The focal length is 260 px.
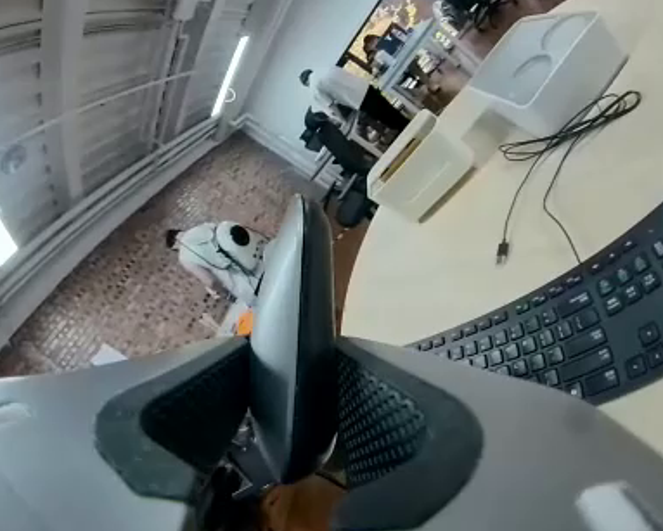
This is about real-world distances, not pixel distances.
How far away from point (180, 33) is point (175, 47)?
0.607 ft

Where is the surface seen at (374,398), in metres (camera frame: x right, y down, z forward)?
(0.014, 0.043, 0.083)

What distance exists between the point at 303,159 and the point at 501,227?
472.6 centimetres

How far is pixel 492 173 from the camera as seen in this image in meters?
0.41

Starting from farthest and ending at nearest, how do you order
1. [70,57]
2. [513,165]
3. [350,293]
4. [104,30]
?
1. [104,30]
2. [70,57]
3. [350,293]
4. [513,165]

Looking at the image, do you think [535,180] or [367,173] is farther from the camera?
[367,173]

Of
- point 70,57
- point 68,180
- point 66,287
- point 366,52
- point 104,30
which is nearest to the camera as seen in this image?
point 70,57

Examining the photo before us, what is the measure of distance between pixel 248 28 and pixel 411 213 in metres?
4.21

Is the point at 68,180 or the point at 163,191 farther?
the point at 163,191

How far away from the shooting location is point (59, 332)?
157.4 centimetres

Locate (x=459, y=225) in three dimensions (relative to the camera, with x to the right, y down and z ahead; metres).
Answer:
(0.221, -0.062, 0.433)

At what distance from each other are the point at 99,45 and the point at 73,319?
7.735ft

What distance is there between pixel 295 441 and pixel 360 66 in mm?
4710

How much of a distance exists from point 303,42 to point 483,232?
4.46 m

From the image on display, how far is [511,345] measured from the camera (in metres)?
0.25

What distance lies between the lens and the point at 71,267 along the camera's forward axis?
1.81 meters

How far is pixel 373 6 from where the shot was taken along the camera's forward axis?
2700mm

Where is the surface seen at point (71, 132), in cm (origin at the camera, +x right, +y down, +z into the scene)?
(-189.4, -89.0, 118.0)

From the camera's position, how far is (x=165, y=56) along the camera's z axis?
5.330 ft

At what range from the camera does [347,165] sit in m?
1.94

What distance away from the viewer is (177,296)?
7.965 feet

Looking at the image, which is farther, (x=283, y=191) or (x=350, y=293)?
(x=283, y=191)

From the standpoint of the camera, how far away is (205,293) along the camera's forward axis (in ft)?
8.64
